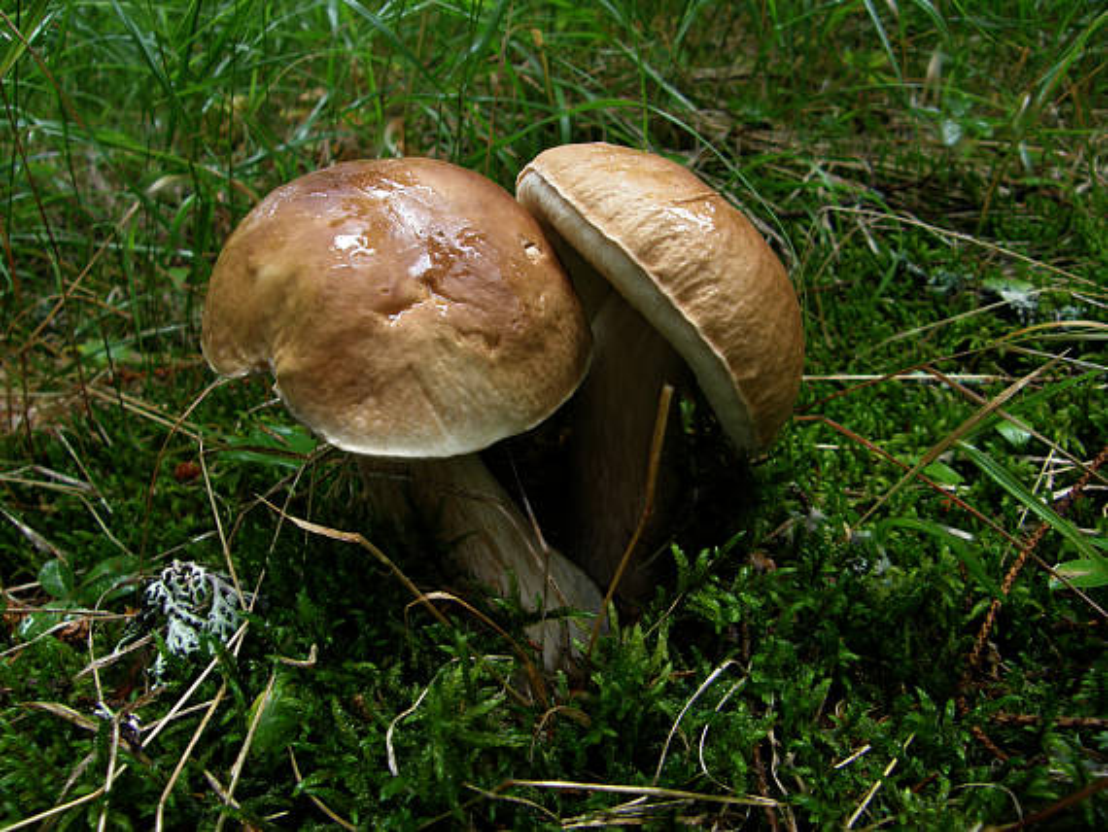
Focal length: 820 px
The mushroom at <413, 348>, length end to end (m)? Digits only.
0.122
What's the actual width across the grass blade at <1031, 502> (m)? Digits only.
0.003
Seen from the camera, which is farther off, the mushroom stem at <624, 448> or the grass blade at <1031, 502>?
mushroom stem
